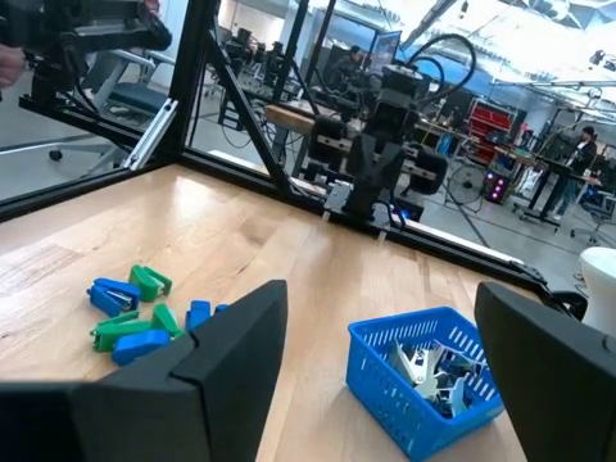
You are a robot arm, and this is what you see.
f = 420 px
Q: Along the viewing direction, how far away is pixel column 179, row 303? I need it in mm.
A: about 406 millimetres
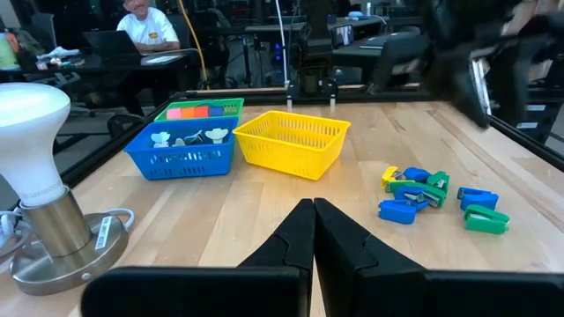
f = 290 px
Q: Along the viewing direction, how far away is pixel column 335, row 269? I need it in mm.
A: about 72 millimetres
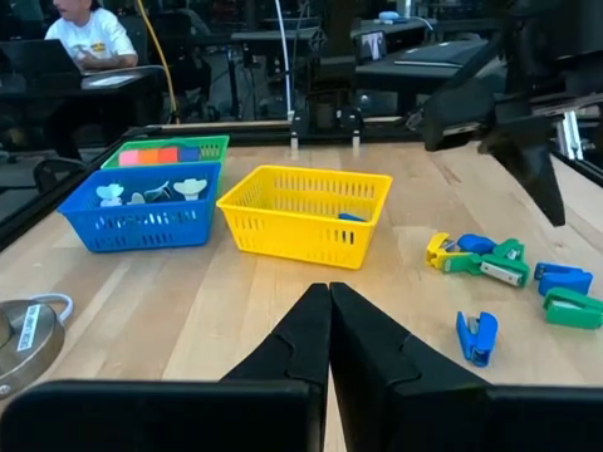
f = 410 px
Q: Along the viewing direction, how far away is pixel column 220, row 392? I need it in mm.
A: about 34 millimetres
